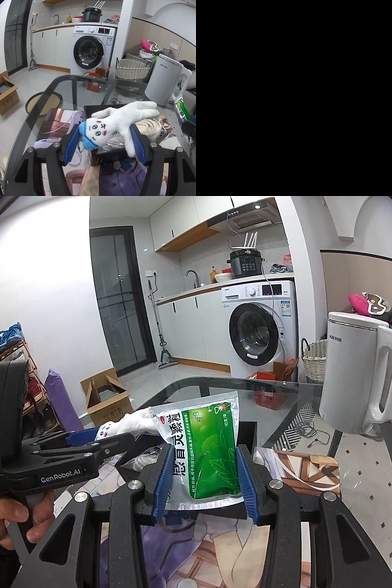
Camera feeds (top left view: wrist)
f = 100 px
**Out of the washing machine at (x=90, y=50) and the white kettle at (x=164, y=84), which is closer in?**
The white kettle.

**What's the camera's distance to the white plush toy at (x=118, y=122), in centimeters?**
Around 11 centimeters.

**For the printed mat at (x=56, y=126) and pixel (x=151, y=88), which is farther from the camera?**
Pixel (x=151, y=88).

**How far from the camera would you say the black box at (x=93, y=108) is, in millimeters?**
Around 224 millimeters.

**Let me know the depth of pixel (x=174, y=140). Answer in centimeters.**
Around 23 centimeters.

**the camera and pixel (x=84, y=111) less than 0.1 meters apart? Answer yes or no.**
No.

